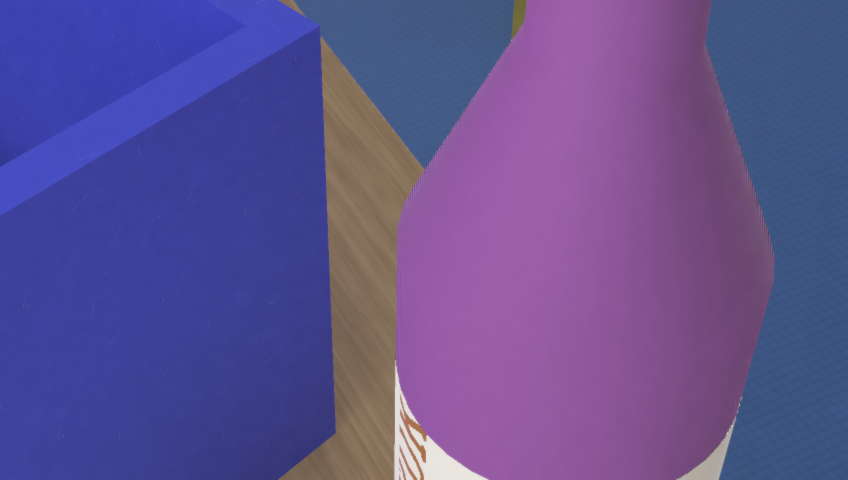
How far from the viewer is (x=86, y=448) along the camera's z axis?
0.383 m

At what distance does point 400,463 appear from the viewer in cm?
32.6

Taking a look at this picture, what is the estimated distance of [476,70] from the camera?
180.1 centimetres

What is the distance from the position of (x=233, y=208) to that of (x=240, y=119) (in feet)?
0.092

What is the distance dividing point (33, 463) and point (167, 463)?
0.180 feet

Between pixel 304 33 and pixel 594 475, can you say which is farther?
pixel 304 33

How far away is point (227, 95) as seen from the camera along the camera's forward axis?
13.86 inches

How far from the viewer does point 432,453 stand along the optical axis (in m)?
0.302

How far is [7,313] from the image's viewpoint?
0.333m

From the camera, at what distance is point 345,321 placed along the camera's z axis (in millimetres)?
522

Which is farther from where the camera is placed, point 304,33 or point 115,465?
point 115,465

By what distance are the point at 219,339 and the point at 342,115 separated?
216 millimetres

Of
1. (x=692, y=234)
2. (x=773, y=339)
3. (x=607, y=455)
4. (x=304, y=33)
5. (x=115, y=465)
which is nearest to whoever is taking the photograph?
(x=692, y=234)

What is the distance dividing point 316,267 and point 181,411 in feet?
0.188

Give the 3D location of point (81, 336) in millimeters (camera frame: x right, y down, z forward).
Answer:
(-85, 24, 357)

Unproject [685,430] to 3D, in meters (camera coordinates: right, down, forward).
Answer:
(0.051, 0.037, 0.281)

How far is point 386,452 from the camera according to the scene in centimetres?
48.1

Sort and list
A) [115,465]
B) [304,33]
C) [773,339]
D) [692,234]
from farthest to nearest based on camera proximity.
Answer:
1. [773,339]
2. [115,465]
3. [304,33]
4. [692,234]

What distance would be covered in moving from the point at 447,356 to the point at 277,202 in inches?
5.04

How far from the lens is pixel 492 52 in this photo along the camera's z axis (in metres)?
1.827

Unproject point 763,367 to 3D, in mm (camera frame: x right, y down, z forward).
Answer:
(347, 130, 1467)

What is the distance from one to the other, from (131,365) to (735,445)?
109.9 cm
